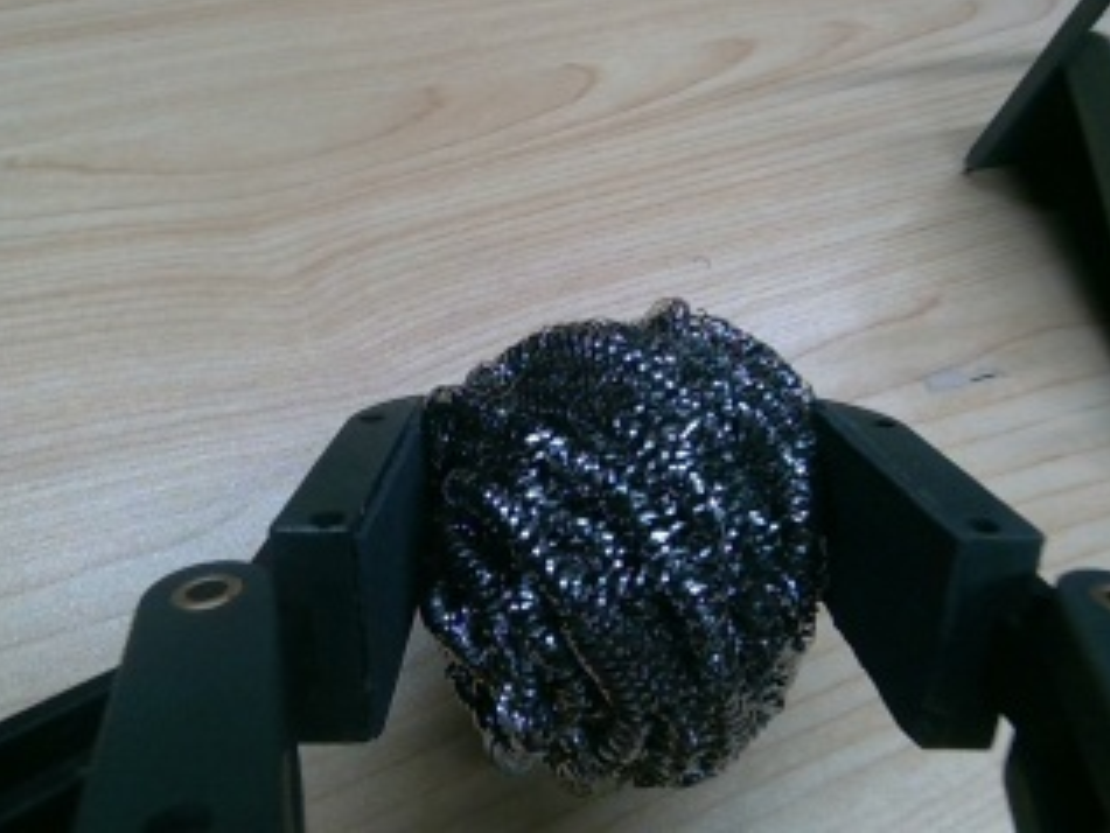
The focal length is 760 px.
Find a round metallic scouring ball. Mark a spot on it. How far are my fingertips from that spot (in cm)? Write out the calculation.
Where the fingertips would meet: pixel (607, 464), depth ≈ 11.4 cm
Round metallic scouring ball: pixel (628, 568), depth ≈ 7.4 cm
Ahead = object depth − fingertip depth = 7.4 − 11.4 = -4.0 cm
Right of the fingertips ≈ -0.1 cm
Down from the fingertips ≈ 0.8 cm
Straight-line distance = √(ahead² + right² + down²) = √((-4.0)² + (-0.1)² + 0.8²) = 4.1 cm
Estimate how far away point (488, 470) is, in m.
0.083
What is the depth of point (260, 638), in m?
0.060
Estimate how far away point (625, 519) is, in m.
0.076
